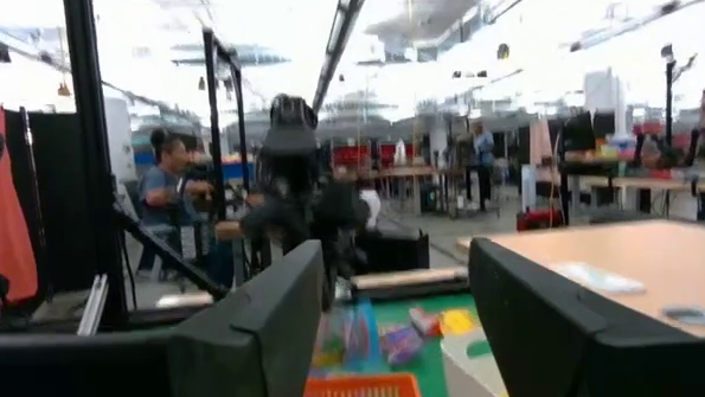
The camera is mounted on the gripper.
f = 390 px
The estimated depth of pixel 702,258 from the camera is 32.1 inches.
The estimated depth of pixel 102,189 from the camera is 27.2 inches.
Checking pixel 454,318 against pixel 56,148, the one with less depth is pixel 454,318.
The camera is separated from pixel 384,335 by 22.9 inches.
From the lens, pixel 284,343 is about 2.8 inches away.
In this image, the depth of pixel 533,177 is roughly 175.6 inches.
